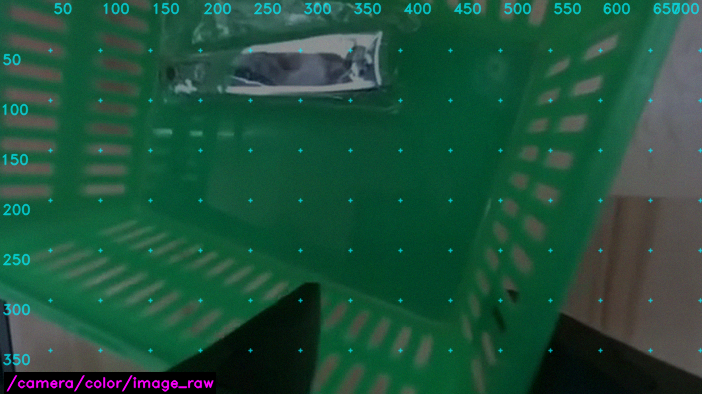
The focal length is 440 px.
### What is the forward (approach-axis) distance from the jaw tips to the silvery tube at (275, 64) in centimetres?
5.0 centimeters

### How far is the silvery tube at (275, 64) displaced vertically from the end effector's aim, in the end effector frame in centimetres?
5.6 centimeters up

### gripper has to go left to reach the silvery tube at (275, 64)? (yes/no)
yes

